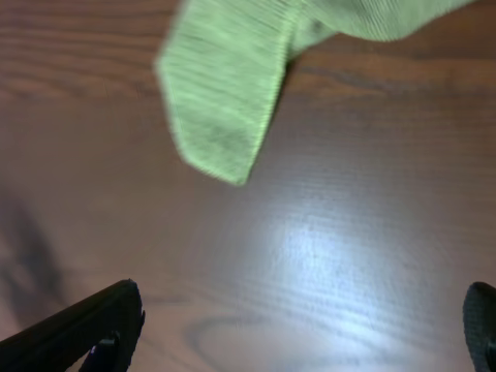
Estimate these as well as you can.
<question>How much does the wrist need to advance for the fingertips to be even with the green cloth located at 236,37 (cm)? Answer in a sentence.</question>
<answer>Measured along the approach axis, the fingertips are short of the green cloth located at 236,37 by 16.0 cm.</answer>
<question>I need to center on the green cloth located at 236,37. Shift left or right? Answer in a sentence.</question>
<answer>To line up with the green cloth located at 236,37, the gripper must shift left.</answer>
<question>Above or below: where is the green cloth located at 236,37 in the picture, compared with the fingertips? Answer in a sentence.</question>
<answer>The green cloth located at 236,37 appears above the fingertips in the picture.</answer>
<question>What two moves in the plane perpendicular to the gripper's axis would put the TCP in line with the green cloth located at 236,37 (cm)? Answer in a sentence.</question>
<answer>The sideways and vertical offset from the gripper's axis to the green cloth located at 236,37 is 4.1 cm left and 6.8 cm up.</answer>
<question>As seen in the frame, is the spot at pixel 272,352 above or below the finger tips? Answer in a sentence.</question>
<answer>The spot at pixel 272,352 appears below the finger tips in the frame.</answer>
